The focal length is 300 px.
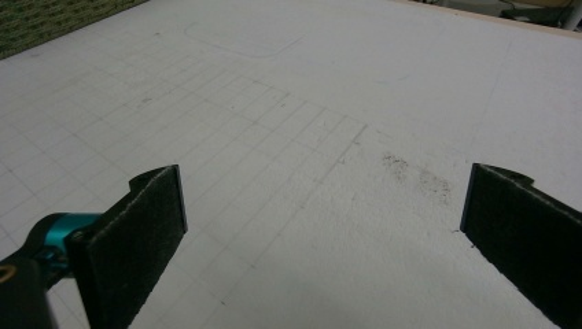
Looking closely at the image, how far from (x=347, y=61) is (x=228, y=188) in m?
0.19

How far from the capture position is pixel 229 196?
197 millimetres

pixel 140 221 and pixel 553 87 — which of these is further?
pixel 553 87

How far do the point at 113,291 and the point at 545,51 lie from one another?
0.42m

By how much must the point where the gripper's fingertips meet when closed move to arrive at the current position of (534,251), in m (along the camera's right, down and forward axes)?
(0.048, 0.014, -0.044)

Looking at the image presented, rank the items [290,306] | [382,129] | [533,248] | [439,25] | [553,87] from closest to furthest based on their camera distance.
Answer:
[533,248] → [290,306] → [382,129] → [553,87] → [439,25]

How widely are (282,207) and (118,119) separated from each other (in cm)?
17.1

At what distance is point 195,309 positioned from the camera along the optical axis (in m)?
0.15

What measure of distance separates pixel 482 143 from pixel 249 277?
7.63 inches

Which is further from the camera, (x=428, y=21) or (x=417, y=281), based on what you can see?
(x=428, y=21)

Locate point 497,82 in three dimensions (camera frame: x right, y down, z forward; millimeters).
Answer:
(192, -75, 275)

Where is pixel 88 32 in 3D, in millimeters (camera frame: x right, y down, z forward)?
(-261, -171, 382)

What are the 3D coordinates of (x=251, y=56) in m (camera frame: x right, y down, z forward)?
(-0.042, -0.116, 0.322)

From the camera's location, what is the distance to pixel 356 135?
23.3 centimetres

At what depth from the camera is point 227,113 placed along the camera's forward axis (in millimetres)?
257

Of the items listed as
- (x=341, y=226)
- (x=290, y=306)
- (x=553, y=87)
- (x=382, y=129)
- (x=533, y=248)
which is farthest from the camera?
(x=553, y=87)

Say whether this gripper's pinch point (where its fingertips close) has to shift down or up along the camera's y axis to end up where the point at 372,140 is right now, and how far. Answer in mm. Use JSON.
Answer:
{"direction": "up", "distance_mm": 25}

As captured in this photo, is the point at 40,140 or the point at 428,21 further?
the point at 428,21

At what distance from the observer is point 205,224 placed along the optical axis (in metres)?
0.18

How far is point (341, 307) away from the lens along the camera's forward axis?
0.487 feet

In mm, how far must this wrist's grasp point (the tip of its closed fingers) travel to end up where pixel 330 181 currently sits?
93

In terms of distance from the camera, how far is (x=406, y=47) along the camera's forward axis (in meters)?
0.33

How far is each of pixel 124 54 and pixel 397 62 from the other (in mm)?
302

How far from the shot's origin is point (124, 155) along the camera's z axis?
0.23 m

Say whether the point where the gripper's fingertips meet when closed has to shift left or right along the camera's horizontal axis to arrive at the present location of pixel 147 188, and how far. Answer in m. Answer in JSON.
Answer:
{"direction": "left", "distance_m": 0.046}

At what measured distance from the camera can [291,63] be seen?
31.0 centimetres

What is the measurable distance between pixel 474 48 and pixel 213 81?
0.28 metres
